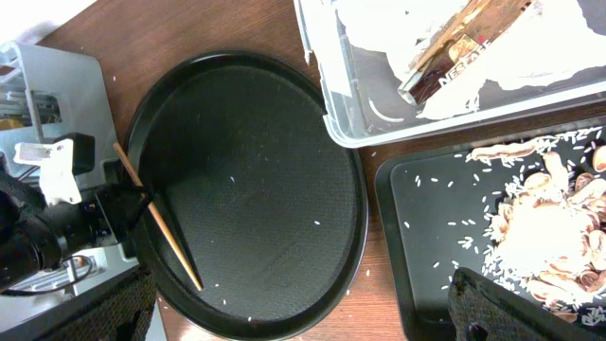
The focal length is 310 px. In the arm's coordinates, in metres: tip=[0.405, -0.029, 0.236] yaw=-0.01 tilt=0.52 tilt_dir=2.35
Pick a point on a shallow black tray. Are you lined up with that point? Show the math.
Shallow black tray: pixel (428, 205)
Spot straight below the gripper: (389, 190)
Gap right in the image ~ 0.038 m
Gap up in the image ~ -0.013 m
Image right, in the arm's axes = (cos(yaw), sin(yaw)) = (cos(-0.01), sin(-0.01)) = (1.000, -0.010)
Image up, in the arm's axes = (-sin(yaw), cos(yaw)) = (0.010, 1.000)
Move = gap right * image right + gap up * image up = 0.038 * (1.000, -0.010) + (-0.013) * (0.010, 1.000) = (0.038, -0.013) m
New position = tip + move = (0.405, -0.029) + (0.038, -0.013) = (0.443, -0.042) m
Length of the move = sqrt(0.038**2 + (-0.013)**2) = 0.040 m
Lined up (within 0.02 m)? 0.040 >= 0.02, so no
